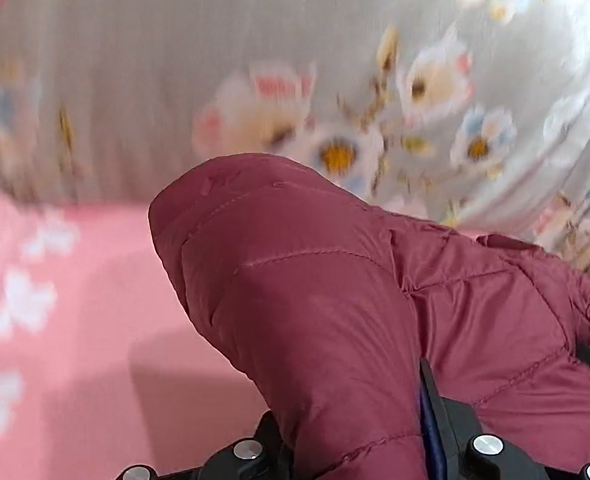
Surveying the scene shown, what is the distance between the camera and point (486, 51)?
55.8 centimetres

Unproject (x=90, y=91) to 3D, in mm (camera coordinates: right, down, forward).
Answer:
(-308, -219, 463)

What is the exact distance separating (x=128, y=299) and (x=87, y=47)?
0.353 m

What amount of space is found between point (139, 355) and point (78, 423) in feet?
0.366

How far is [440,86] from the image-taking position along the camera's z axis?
592 mm

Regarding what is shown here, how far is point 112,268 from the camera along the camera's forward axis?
1.590 ft

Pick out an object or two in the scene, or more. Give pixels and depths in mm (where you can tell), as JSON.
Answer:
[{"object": "grey floral cloth", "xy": [248, 27], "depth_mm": 461}, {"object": "pink blanket", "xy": [35, 362]}]

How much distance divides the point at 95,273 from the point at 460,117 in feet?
2.195

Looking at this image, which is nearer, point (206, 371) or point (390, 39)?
point (206, 371)

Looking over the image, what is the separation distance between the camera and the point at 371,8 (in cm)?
48.2

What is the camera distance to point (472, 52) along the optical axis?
0.557 metres

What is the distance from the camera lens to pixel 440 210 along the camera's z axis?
77.9 cm

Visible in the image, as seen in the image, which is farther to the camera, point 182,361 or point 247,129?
point 247,129

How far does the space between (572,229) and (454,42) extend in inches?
23.40

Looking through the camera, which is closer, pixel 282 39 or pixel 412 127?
pixel 282 39

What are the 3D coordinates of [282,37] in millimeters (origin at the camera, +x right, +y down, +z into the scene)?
(-30, -287, 481)

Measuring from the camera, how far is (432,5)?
0.494m

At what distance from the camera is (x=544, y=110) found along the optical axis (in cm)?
64.4
